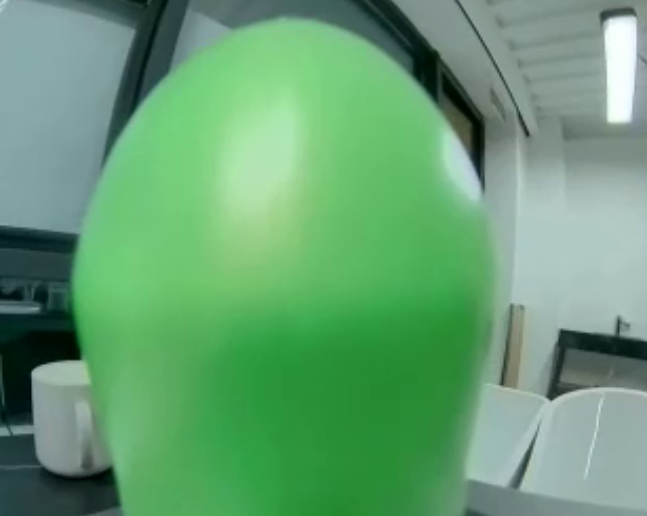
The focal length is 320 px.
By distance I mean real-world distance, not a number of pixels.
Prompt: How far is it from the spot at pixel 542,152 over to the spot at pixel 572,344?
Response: Around 1.85 m

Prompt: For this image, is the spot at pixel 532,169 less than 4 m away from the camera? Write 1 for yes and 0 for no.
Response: 1

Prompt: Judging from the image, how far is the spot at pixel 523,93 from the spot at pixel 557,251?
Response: Around 1.45 m

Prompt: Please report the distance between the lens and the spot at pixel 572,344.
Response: Around 2.22 m

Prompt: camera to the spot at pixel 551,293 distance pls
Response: Around 2.67 m

